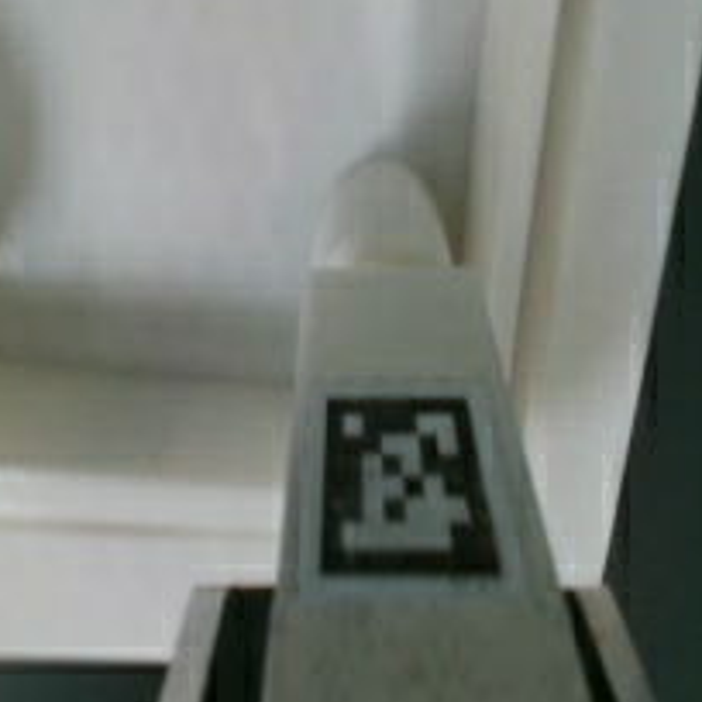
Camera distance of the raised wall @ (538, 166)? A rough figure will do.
4 inches.
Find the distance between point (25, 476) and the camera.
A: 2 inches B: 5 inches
B
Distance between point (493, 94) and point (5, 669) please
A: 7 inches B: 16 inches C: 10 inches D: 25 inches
A
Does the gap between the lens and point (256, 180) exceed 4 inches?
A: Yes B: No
A
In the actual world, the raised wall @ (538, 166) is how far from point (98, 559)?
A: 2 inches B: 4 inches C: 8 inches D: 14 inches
B
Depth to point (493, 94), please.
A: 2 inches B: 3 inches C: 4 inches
C
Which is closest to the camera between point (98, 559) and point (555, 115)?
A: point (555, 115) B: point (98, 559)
A
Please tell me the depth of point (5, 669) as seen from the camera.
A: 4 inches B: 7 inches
B
